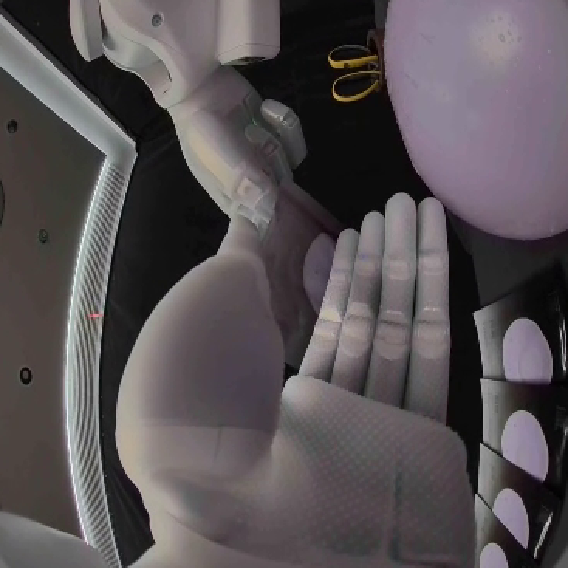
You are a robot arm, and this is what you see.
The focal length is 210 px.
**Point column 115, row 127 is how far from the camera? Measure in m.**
0.940 meters

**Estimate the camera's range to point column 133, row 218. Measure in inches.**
40.5 inches

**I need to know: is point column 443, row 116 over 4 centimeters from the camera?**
yes

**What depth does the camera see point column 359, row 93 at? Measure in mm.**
277 millimeters

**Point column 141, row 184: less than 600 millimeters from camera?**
no

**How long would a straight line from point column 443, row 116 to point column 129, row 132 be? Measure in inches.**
64.8 inches

